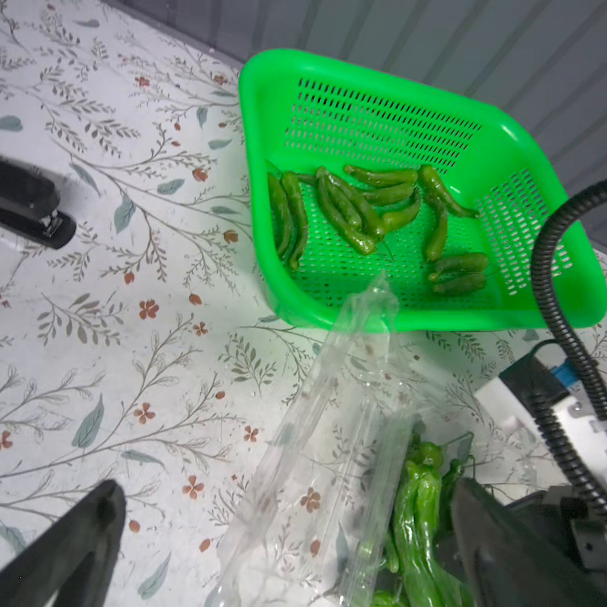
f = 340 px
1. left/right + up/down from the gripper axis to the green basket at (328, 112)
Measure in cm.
4.7 cm to the right and 9.4 cm up.
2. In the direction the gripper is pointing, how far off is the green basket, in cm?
About 35.1 cm.
